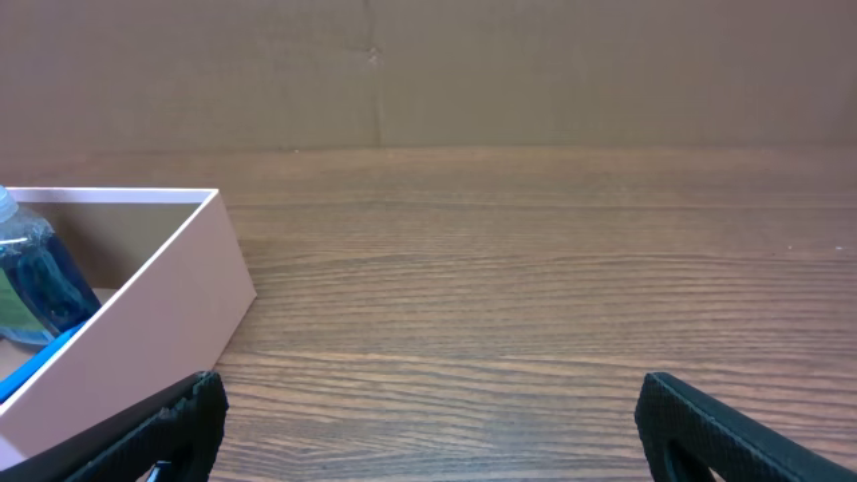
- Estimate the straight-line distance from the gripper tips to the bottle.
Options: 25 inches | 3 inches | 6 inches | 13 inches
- 13 inches
